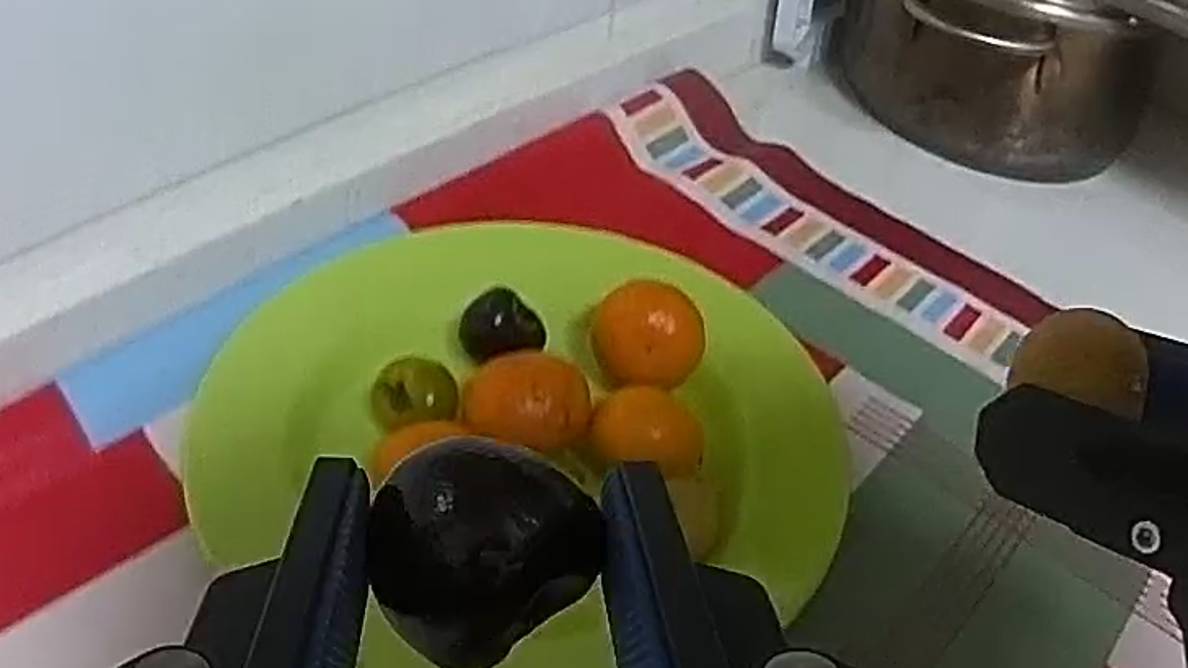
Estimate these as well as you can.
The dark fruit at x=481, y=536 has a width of 2.7 centimetres.
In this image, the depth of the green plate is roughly 34.2 centimetres.
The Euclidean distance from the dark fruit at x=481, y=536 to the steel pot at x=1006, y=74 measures 45.0 centimetres.
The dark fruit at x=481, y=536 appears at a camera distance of 10.8 centimetres.
